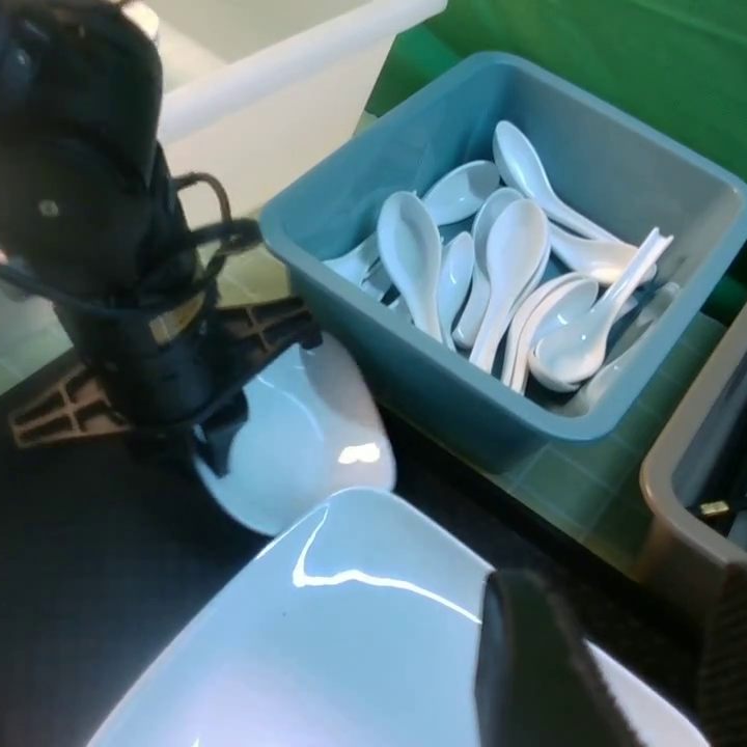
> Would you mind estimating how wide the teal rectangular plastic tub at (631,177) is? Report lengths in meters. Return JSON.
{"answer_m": 0.217}
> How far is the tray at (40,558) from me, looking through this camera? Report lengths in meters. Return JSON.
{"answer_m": 0.467}
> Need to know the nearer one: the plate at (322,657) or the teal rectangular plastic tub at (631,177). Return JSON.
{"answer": "plate"}
